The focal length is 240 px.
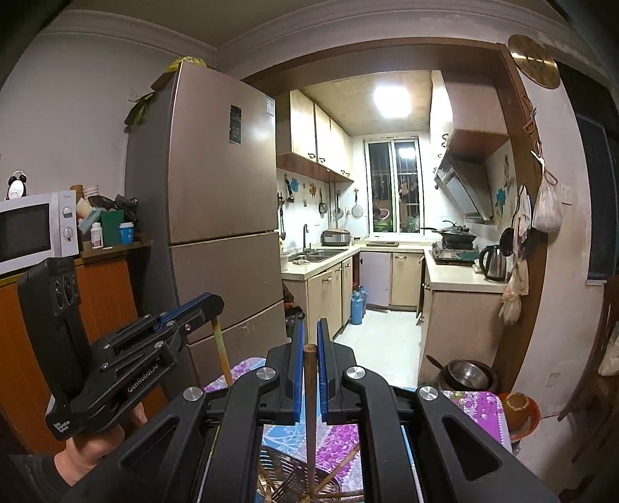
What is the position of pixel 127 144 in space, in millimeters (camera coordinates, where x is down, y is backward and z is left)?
(-640, -878, 963)

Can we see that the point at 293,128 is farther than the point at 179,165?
Yes

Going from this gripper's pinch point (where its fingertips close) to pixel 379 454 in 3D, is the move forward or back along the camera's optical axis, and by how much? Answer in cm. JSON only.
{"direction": "back", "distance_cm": 8.8}

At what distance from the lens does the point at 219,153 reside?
0.774 m

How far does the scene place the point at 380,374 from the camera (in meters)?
1.600

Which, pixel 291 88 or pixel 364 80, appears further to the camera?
pixel 364 80

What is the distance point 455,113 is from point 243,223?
1292 millimetres

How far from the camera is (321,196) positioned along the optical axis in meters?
3.047

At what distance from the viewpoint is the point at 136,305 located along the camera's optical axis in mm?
986

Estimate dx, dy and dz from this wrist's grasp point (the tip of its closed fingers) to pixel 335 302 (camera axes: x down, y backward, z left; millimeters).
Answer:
(307, -1960, -241)

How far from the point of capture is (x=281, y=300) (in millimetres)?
1180

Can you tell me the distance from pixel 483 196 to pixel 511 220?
1.540ft

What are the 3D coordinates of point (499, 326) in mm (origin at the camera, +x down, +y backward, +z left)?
(373, -1042, -1137)

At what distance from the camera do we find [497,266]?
1.110 m

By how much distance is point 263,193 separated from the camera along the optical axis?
3.303ft

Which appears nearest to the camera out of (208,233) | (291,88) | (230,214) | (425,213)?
(208,233)

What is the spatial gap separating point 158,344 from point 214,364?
814 mm

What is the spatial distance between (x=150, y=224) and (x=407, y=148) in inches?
125.46

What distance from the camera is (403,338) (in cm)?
209.4

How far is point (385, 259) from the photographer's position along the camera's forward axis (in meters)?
2.709

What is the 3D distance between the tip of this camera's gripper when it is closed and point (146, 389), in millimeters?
101

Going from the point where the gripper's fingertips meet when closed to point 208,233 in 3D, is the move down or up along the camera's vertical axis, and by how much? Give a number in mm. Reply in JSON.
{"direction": "up", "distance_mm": 141}

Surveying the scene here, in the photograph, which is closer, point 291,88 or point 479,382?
point 479,382

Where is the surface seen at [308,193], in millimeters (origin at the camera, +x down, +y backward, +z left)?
(-835, -2757, -8)

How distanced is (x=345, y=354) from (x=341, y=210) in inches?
129.60

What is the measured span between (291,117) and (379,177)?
1846mm

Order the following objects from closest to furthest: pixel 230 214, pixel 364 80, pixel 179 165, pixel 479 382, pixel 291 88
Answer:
1. pixel 179 165
2. pixel 230 214
3. pixel 479 382
4. pixel 291 88
5. pixel 364 80
